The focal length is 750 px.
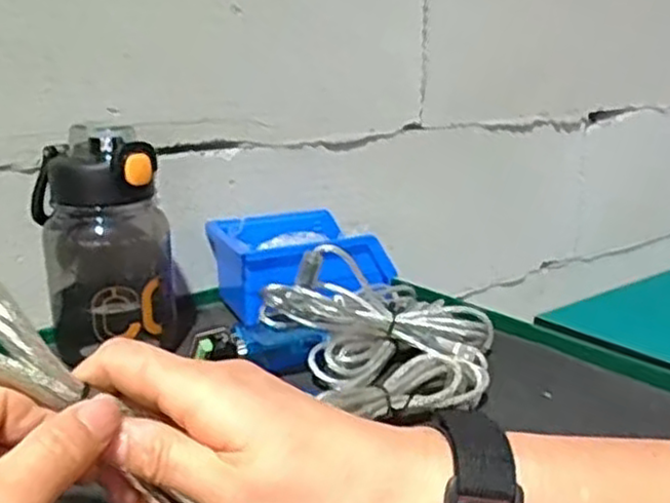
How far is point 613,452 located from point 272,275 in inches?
13.73

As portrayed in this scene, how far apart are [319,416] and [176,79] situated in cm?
43.7

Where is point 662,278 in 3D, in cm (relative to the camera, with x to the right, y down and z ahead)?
(50.3, 4.2, 114.4)

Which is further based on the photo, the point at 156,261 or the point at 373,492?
the point at 156,261

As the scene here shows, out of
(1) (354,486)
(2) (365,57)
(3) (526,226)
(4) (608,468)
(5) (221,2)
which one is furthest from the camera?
(3) (526,226)

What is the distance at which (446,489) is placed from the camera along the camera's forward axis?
0.858 feet

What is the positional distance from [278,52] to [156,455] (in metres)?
0.496

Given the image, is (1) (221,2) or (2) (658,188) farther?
(2) (658,188)

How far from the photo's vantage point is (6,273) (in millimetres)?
576

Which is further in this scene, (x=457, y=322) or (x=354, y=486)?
(x=457, y=322)

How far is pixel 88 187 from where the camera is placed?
1.715 ft

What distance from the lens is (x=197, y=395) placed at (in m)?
0.266

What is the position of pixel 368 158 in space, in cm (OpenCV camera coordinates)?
(3.5, -9.6, 78.1)

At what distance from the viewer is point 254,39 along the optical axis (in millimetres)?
677

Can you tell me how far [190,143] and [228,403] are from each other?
430 mm

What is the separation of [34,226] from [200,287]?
161 millimetres

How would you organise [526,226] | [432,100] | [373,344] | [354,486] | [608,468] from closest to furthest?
[354,486] < [608,468] < [373,344] < [526,226] < [432,100]

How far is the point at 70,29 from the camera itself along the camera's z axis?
58.0cm

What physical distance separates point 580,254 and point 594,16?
323 millimetres

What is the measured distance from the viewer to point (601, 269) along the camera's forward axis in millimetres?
1071

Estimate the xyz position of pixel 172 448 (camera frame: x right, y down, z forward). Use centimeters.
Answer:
(-5.7, 6.9, 26.4)

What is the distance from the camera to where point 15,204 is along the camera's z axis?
57.1 centimetres

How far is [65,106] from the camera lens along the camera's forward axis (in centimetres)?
58.4
